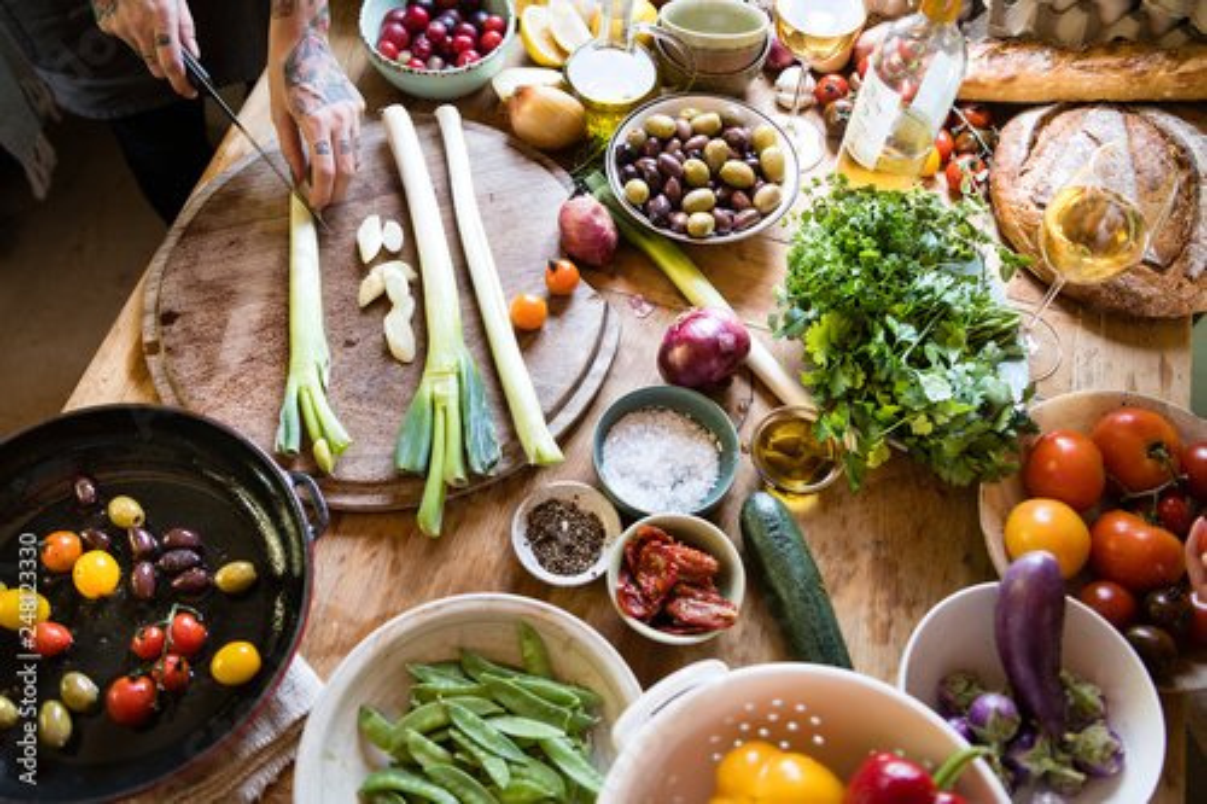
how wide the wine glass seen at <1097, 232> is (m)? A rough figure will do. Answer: 0.09 m or so.
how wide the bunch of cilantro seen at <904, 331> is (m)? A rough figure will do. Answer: 0.20 m or so.
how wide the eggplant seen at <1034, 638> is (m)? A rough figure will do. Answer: 0.05 m or so.
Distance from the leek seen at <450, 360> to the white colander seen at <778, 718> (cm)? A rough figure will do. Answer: The distance is about 43 cm.
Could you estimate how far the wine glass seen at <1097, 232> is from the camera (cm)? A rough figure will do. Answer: About 85 cm.
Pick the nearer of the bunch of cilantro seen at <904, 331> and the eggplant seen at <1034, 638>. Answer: Going with the eggplant.
